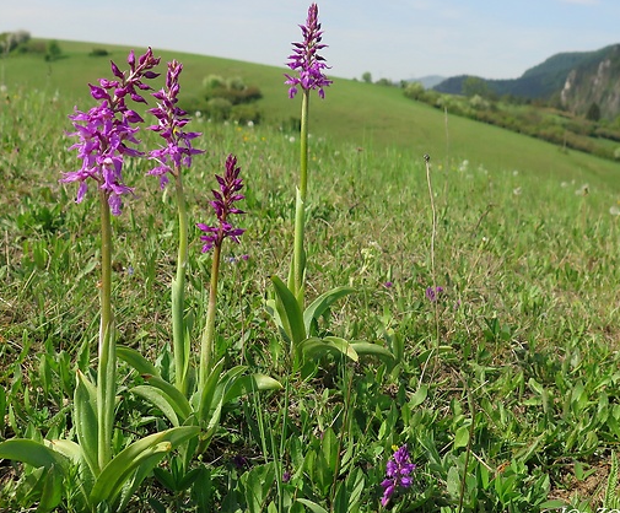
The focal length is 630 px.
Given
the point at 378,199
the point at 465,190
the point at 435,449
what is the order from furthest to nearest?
the point at 465,190 > the point at 378,199 > the point at 435,449

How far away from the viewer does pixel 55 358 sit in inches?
131

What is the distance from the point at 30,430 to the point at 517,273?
4268mm

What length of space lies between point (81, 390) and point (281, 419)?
3.80 ft

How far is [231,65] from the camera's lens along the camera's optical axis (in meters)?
35.3

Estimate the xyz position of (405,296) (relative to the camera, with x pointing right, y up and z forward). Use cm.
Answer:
(67, -28, 444)

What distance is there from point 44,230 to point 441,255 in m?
3.12

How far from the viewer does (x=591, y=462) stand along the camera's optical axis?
11.3 feet

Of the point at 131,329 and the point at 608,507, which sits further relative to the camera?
the point at 131,329

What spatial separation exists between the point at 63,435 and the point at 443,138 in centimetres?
1698

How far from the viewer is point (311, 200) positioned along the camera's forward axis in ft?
19.4

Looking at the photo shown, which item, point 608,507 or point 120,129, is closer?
point 120,129

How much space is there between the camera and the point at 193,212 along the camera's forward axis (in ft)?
17.4

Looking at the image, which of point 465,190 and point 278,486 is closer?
point 278,486

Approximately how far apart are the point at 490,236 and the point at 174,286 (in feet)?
14.5

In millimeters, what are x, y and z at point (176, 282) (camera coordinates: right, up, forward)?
(-542, -106, 2578)

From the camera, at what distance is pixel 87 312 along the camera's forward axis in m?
3.75

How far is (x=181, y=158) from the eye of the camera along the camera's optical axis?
2.47 metres

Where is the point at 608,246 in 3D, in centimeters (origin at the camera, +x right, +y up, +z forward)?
(322, 11, 679)

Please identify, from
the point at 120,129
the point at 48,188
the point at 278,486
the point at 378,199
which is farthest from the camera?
the point at 378,199

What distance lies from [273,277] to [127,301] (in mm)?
1238

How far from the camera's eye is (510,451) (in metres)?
3.36

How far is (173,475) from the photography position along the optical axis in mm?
2701
